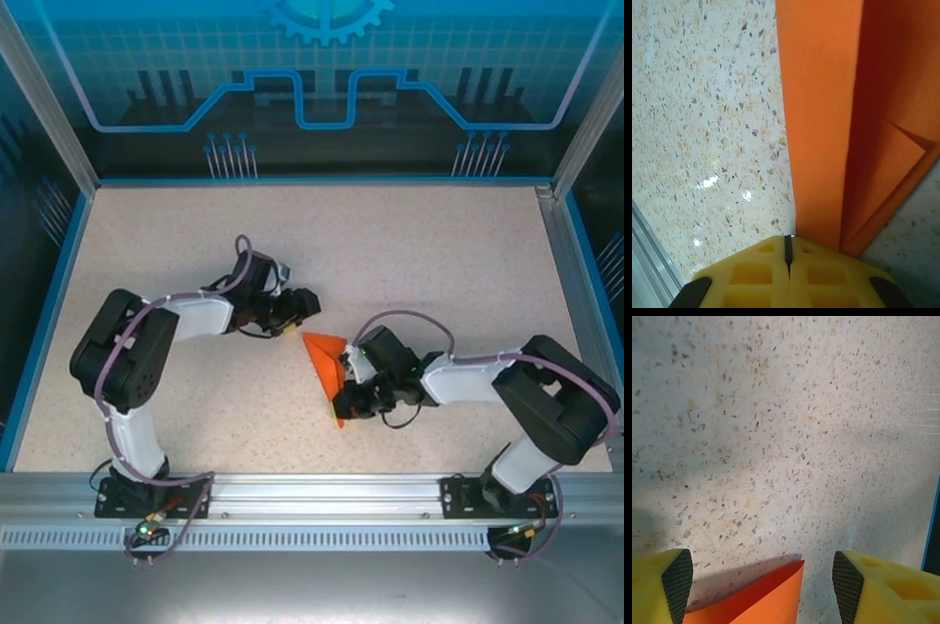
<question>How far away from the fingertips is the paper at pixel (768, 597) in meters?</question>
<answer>0.052 meters</answer>
